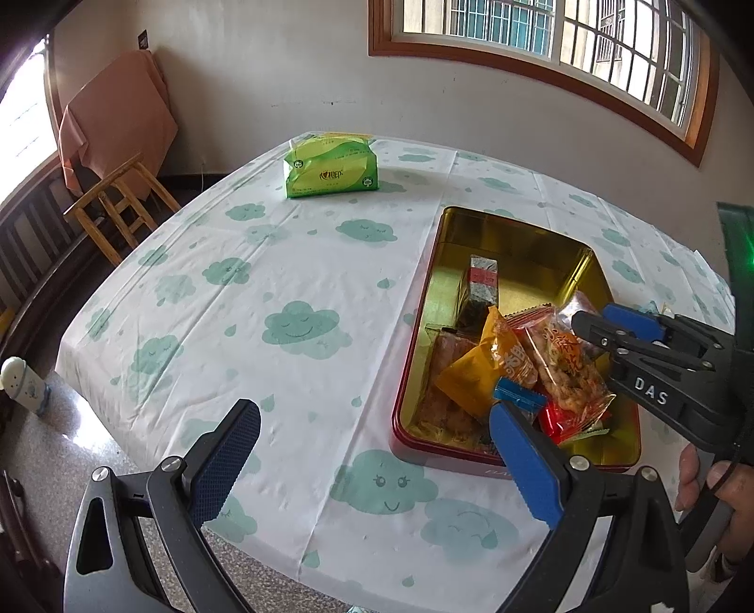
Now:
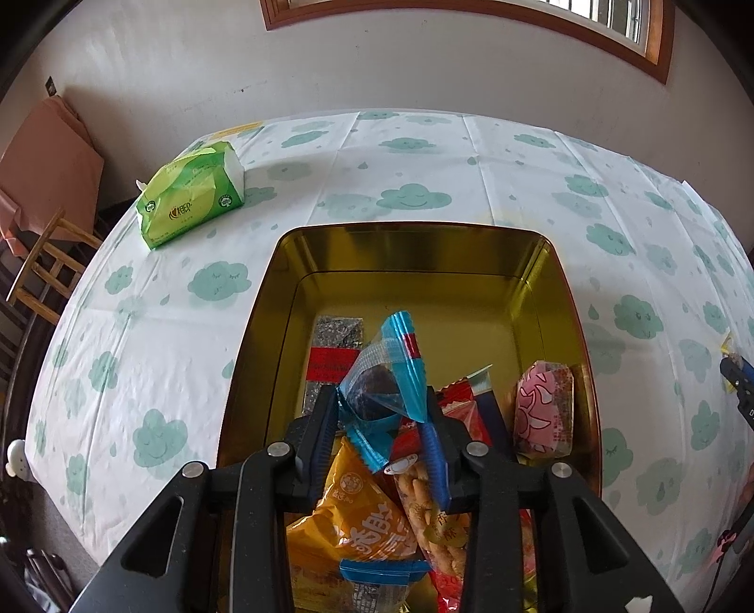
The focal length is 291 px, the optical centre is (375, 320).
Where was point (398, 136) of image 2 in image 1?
[489, 176]
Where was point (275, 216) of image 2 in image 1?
[408, 203]
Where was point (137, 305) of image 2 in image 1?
[278, 231]
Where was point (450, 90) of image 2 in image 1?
[514, 149]
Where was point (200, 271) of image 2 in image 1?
[348, 221]
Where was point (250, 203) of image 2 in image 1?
[384, 190]
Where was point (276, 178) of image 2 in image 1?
[402, 180]
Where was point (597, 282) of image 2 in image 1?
[616, 292]
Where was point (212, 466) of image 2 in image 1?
[364, 343]
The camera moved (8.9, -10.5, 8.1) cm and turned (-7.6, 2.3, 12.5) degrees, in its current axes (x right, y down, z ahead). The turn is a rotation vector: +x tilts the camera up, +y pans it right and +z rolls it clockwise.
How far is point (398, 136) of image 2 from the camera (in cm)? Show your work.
Same point in image 1: (489, 176)
Lens distortion: too large to triangulate
Estimated depth ≈ 33.2 cm
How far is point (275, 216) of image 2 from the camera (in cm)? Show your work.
Same point in image 1: (408, 203)
Lens distortion: too large to triangulate
Estimated depth ≈ 26.4 cm
